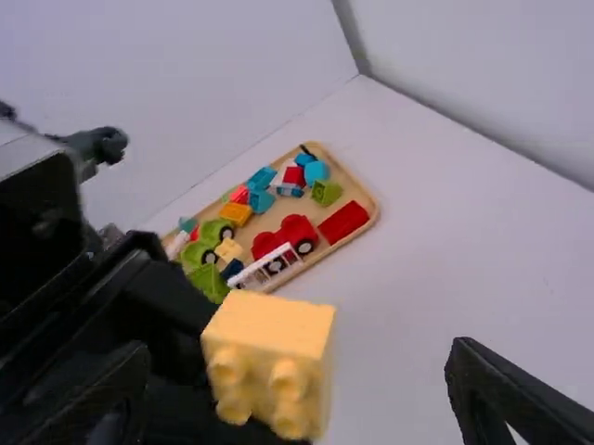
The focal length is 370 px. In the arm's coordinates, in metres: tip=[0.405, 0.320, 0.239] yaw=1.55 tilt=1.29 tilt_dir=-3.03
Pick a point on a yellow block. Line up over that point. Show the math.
Yellow block: at (270, 356)
Spot straight below the gripper: (300, 360)
Gap right in the picture ≈ -0.006 m
Gap up in the picture ≈ 0.000 m
Picture right, in the arm's axes = (cos(yaw), sin(yaw)) = (cos(1.55), sin(1.55)) = (0.021, 1.000)
Picture up, in the arm's axes = (-sin(yaw), cos(yaw)) = (-1.000, 0.021)
Move = gap right × picture right + gap up × picture up = -0.006 × (0.021, 1.000) + 0.000 × (-1.000, 0.021) = (0.000, -0.006) m
Goal = tip + move = (0.405, 0.320) + (0.000, -0.006) = (0.405, 0.314) m
Distance to move = √(0.000² + (-0.006)²) = 0.006 m
Already lined up (within 0.02 m)? 0.006 < 0.02, so yes
